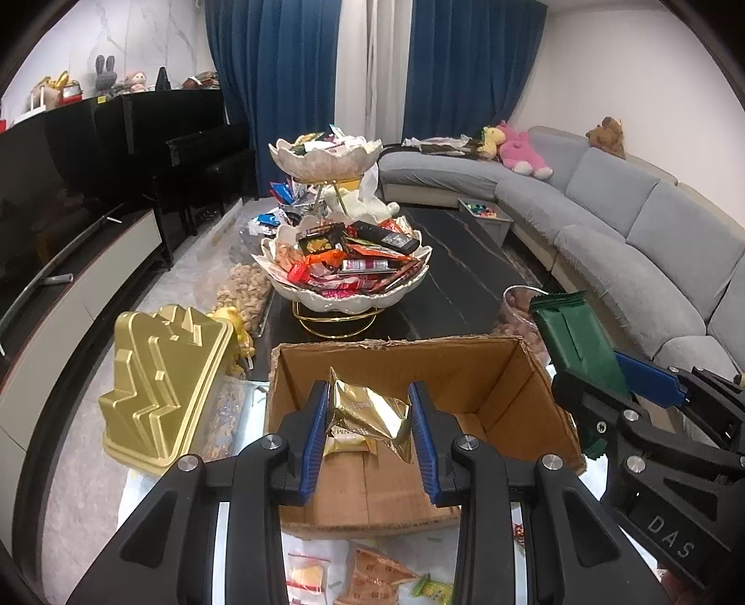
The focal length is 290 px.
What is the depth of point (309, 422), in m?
0.09
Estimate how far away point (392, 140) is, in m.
2.14
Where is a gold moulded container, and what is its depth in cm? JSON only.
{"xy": [174, 353], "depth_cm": 23.2}
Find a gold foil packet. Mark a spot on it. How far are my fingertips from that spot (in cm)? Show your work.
Where the fingertips would meet: pixel (368, 390), depth ≈ 13.1 cm
Gold foil packet: pixel (361, 410), depth ≈ 10.5 cm
Ahead = object depth - fingertip depth = 10.5 - 13.1 = -2.6 cm
Right of the fingertips ≈ -0.3 cm
Down from the fingertips ≈ 0.1 cm
Straight-line distance = √(ahead² + right² + down²) = √((-2.6)² + (-0.3)² + 0.1²) = 2.6 cm
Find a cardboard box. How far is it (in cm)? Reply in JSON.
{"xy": [487, 381], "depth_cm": 29.2}
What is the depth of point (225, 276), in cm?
40.1
